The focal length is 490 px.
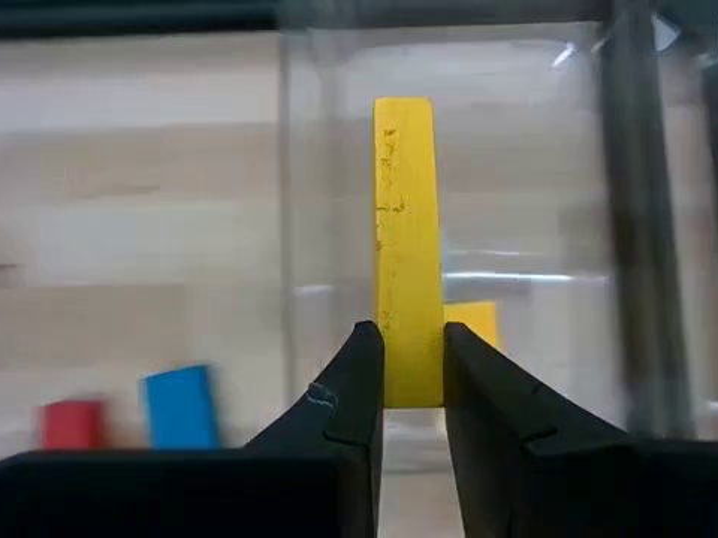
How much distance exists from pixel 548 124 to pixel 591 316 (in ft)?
0.348

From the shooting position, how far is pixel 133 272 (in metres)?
0.267

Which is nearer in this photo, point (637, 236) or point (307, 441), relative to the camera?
point (307, 441)

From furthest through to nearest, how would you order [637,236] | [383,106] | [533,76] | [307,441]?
[533,76], [637,236], [383,106], [307,441]

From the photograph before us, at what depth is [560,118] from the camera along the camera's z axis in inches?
10.31

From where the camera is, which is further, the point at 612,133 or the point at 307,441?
the point at 612,133

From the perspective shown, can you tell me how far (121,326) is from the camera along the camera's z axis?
26.5cm

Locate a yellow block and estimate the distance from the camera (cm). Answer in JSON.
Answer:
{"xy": [406, 224], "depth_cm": 11.2}

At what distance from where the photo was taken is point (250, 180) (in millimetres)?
268

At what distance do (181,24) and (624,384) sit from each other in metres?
0.308

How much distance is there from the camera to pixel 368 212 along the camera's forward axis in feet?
0.858

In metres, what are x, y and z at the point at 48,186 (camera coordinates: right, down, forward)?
(-0.173, -0.046, 0.274)

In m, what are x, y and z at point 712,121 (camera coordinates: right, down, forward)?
(0.188, -0.078, 0.248)

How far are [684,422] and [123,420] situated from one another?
0.285m

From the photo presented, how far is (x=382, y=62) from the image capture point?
26.9 centimetres

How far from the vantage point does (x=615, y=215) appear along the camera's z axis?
252 millimetres

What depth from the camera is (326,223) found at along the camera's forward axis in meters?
0.264

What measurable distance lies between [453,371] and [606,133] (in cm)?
22.6
